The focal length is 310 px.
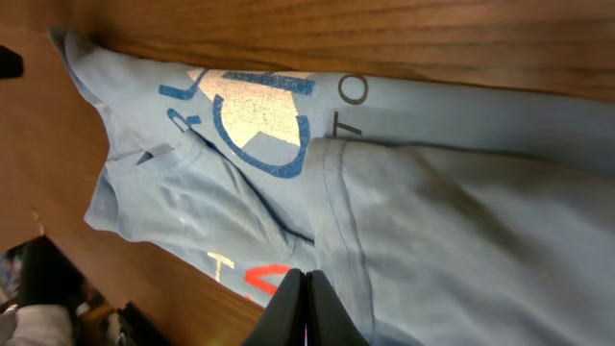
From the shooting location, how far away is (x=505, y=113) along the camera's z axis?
0.111 metres

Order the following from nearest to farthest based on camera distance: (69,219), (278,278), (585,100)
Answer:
(585,100), (278,278), (69,219)

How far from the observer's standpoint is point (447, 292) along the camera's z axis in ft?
0.424

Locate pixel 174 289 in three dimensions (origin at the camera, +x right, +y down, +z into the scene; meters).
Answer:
(-0.143, 0.130, 0.341)

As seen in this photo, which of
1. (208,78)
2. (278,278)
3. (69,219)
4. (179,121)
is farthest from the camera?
(69,219)

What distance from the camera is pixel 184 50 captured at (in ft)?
0.696

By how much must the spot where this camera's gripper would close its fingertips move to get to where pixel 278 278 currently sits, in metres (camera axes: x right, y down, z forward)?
(-0.018, 0.039, 0.122)

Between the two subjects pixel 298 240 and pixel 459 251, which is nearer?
pixel 459 251

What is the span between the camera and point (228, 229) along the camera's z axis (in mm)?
218

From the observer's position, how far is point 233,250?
8.73 inches

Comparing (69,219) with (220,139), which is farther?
(69,219)

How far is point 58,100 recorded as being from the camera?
1.274ft

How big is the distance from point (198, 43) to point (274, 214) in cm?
12.1

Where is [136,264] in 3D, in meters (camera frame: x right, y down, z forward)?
(-0.211, 0.117, 0.389)

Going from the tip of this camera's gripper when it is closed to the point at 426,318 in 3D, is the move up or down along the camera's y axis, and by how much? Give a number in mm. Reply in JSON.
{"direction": "down", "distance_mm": 31}

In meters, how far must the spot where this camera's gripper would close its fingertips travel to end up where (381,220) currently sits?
0.055

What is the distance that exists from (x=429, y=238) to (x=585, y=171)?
5.6 centimetres

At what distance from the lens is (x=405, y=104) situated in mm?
127

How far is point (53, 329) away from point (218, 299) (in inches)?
69.08

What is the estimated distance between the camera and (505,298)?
115mm

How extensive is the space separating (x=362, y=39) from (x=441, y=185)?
7.2cm

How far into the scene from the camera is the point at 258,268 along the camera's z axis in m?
0.222

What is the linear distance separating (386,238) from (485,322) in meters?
0.049

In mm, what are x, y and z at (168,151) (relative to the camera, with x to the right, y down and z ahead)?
(-102, -15, 233)

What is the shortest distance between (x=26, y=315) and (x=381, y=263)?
1968 mm

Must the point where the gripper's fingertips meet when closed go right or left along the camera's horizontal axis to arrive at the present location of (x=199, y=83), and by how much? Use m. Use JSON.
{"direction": "left", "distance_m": 0.058}

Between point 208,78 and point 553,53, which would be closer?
point 553,53
